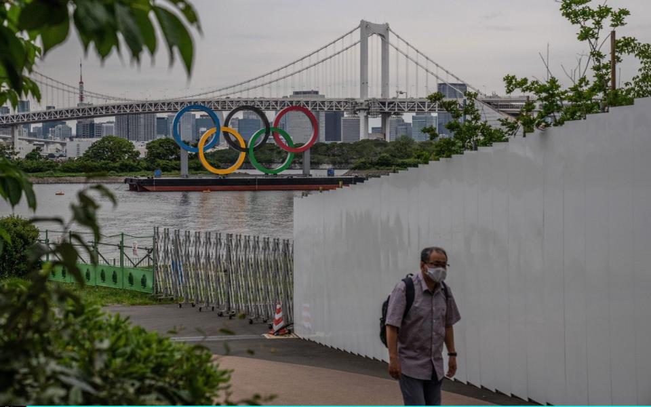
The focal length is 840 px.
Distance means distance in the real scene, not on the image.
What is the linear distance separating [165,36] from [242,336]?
1016 cm

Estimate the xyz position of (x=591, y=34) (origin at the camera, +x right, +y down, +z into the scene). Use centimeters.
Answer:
(571, -361, 1803)

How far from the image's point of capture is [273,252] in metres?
12.1

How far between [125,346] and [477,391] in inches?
216

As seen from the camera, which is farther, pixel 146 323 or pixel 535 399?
pixel 146 323

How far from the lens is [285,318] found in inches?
469

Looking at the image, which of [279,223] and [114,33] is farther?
[279,223]

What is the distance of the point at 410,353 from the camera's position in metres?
5.07

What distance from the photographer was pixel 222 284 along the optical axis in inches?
559

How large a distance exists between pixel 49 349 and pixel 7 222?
54.0 feet

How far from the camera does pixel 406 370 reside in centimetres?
508

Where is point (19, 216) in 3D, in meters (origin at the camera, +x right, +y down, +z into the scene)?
(-6.74, 0.29, 18.52)

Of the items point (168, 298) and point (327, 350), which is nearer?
point (327, 350)

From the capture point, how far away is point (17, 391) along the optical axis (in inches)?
77.3

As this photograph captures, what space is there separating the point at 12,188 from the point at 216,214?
54068 mm

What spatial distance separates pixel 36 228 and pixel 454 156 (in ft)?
45.4

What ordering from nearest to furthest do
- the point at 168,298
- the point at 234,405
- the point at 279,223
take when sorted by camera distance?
the point at 234,405 < the point at 168,298 < the point at 279,223

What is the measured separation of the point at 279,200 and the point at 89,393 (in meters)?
68.9

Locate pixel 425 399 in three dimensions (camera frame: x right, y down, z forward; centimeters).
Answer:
(61, 120, 516)

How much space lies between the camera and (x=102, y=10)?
158 cm

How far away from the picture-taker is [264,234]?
3928 centimetres

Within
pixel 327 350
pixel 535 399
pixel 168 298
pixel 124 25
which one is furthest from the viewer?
pixel 168 298

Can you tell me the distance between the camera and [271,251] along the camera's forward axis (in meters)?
12.2
